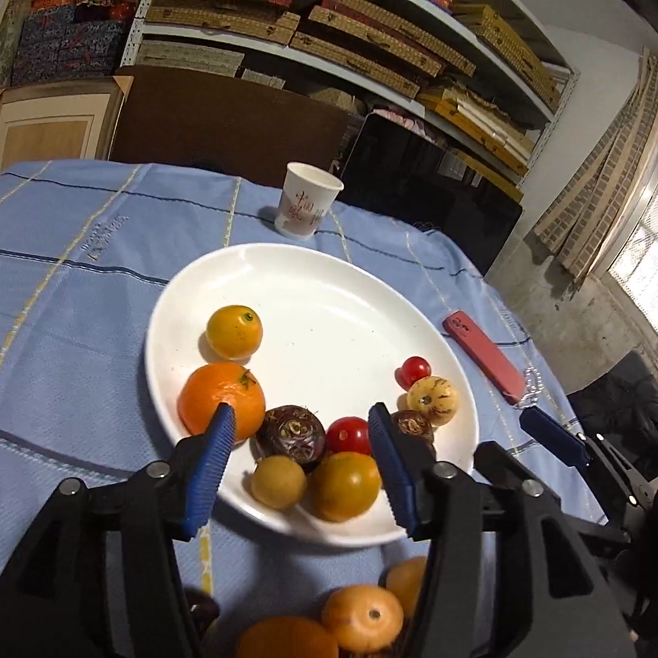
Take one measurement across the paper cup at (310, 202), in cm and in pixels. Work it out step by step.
Actual size ≈ 6.0 cm
Opposite edges: (280, 196), (330, 207)
Size in the image = √((330 − 280)² + (207 − 196)²) = 51 px
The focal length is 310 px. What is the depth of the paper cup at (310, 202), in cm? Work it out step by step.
Depth = focal length × actual size ÷ size in the image = 310 × 6.0 ÷ 51 = 36.5 cm
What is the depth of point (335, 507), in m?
0.14
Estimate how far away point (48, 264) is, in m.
0.20
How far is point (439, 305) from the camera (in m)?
0.41
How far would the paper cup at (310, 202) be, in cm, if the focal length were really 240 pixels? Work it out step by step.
Depth = focal length × actual size ÷ size in the image = 240 × 6.0 ÷ 51 = 28.2 cm
